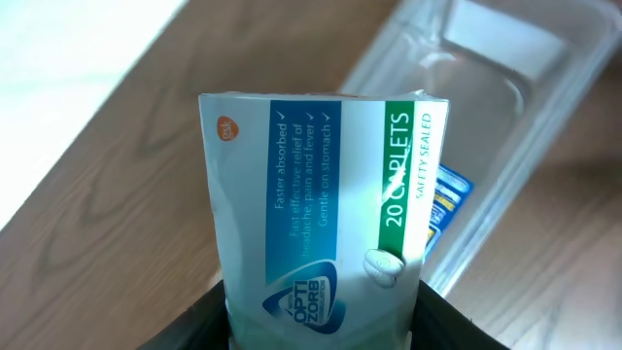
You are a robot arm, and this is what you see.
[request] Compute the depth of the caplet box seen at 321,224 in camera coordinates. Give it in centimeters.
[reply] 6.5 cm
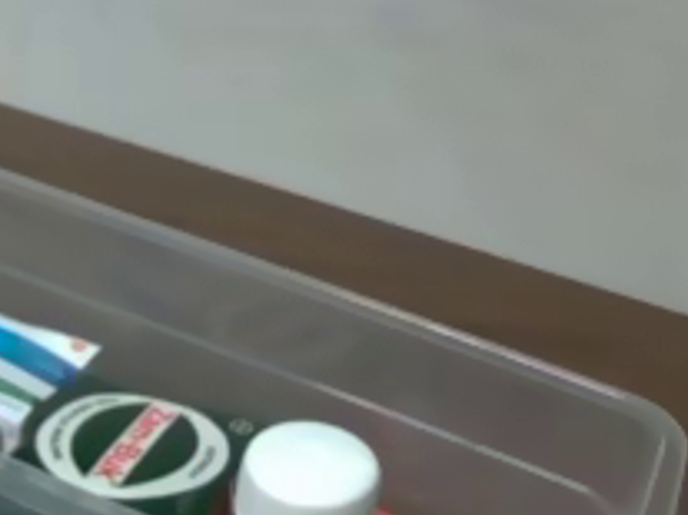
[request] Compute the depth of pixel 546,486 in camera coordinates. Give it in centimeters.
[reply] 32.2 cm
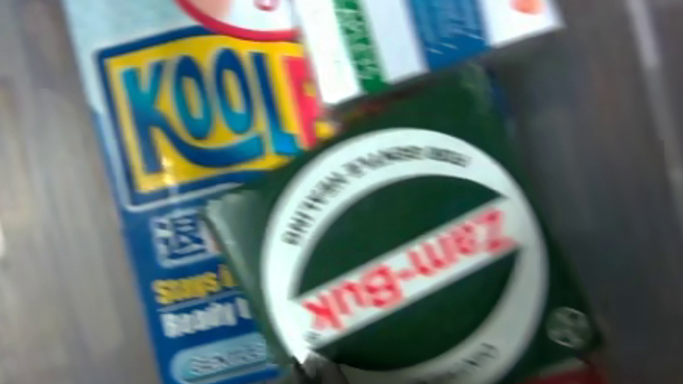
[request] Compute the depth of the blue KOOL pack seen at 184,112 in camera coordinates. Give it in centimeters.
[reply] 11.8 cm
